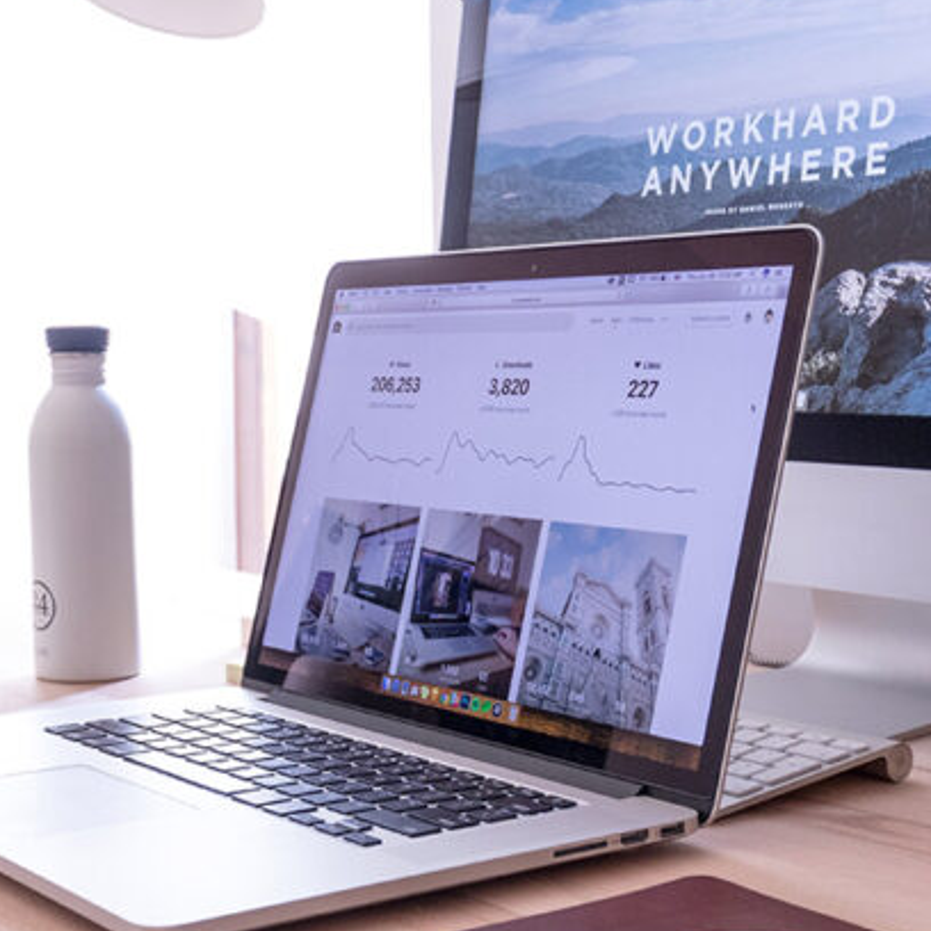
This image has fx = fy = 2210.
Looking at the white water bottle at (x=81, y=519) and the laptop at (x=430, y=605), the one further back is the white water bottle.
The desktop computer is at a depth of 1.04 m.
The camera's distance to the laptop keyboard at (x=306, y=772) comes out to 0.92 m.
